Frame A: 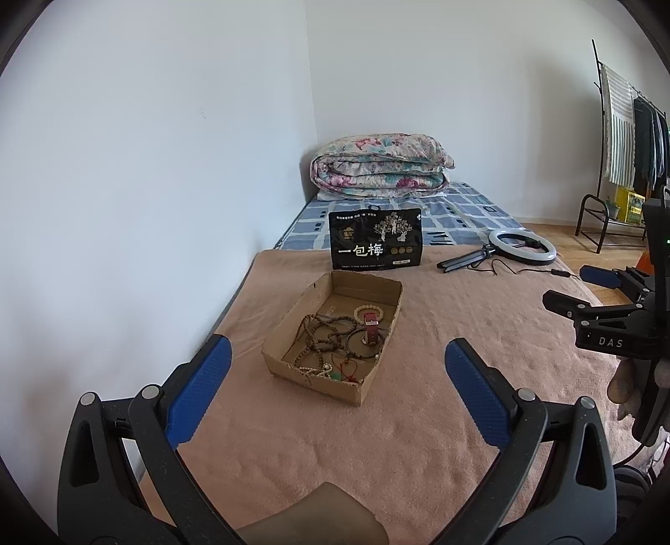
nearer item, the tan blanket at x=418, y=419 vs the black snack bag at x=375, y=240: The tan blanket.
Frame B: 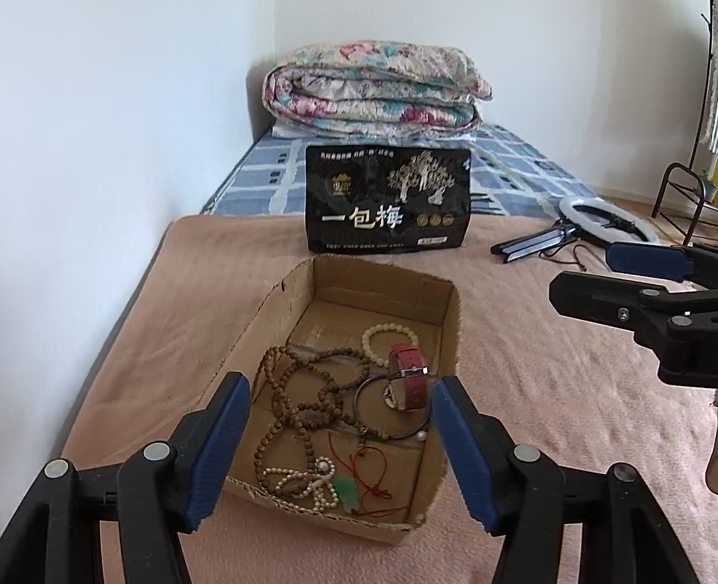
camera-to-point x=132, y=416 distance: 280 mm.
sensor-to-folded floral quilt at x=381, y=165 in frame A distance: 1216 mm.
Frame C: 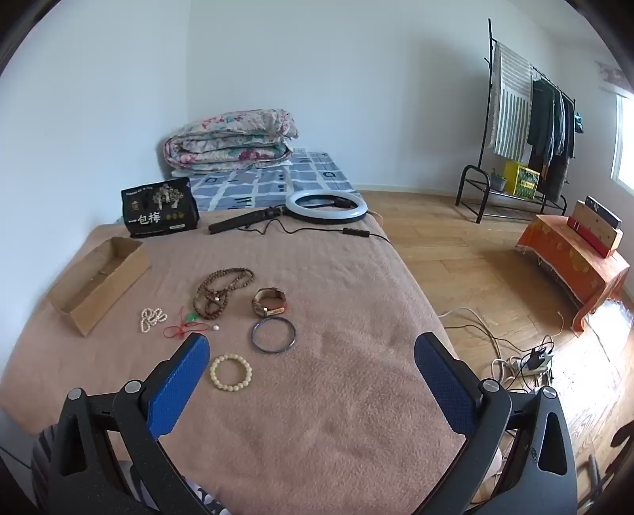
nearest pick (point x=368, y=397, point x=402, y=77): Point x=368, y=397.
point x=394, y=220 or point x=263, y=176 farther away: Point x=394, y=220.
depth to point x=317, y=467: 203 mm.
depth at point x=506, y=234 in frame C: 1389 mm.
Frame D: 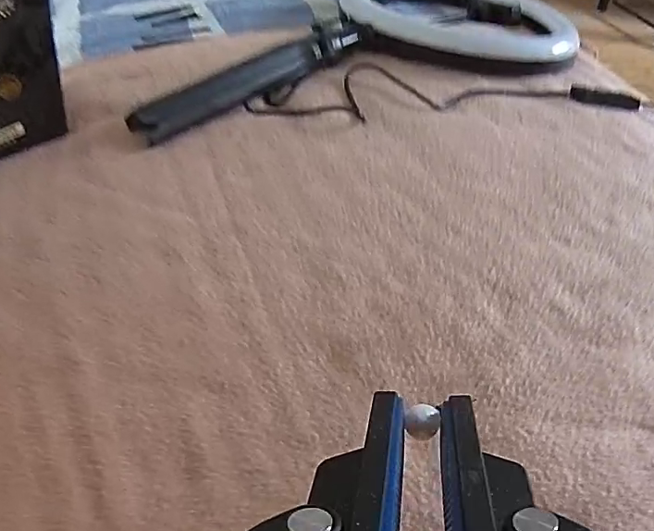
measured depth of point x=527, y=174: 364 mm.
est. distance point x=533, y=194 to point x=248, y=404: 227 mm.
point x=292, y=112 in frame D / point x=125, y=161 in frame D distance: 124 mm.
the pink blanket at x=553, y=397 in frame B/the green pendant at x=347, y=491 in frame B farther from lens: The pink blanket.
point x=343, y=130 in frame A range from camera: 1561 mm.
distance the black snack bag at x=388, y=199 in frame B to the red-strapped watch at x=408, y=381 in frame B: 285 mm.
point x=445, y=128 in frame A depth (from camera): 1469 mm.
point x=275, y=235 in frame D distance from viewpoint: 309 mm.
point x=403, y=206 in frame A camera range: 1160 mm.
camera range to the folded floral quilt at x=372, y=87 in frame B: 1008 mm.
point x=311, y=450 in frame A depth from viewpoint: 280 mm.
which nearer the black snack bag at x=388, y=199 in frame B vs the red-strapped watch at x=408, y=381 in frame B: The red-strapped watch.
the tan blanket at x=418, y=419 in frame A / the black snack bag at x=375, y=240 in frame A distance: 435 mm.
